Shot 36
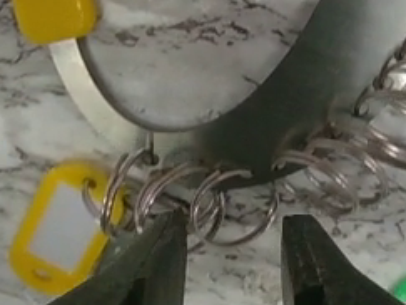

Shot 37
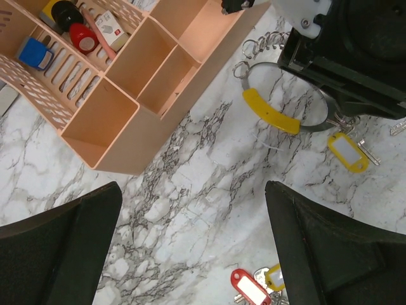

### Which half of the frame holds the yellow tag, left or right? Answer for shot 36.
left

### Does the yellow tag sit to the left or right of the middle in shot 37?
right

